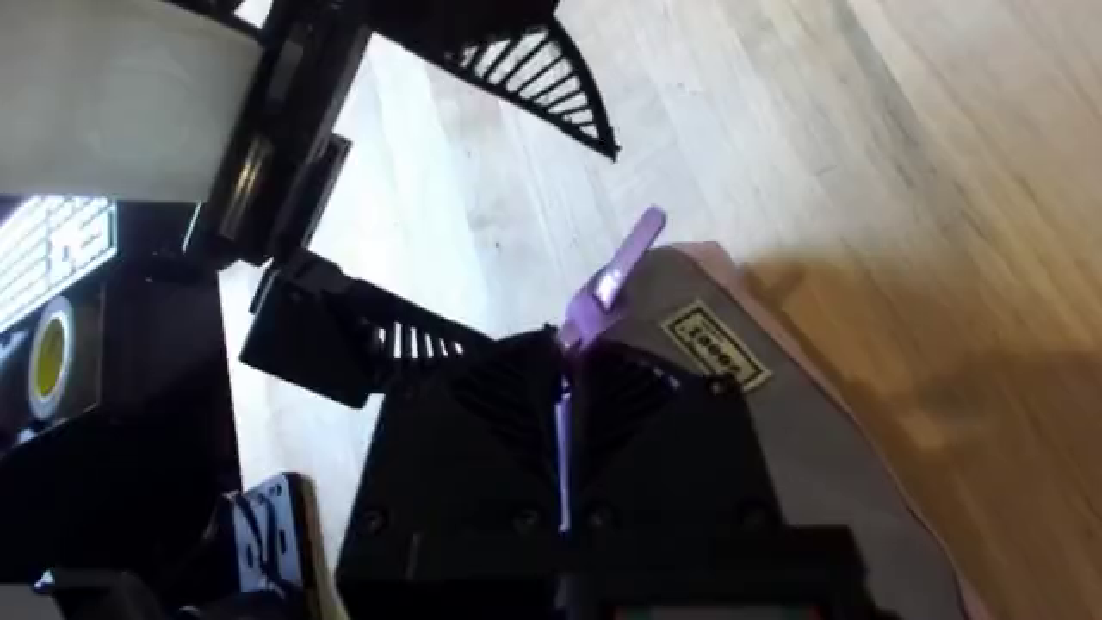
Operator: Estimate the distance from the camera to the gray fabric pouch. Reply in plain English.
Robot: The distance from the camera to the gray fabric pouch comes out to 8 in.
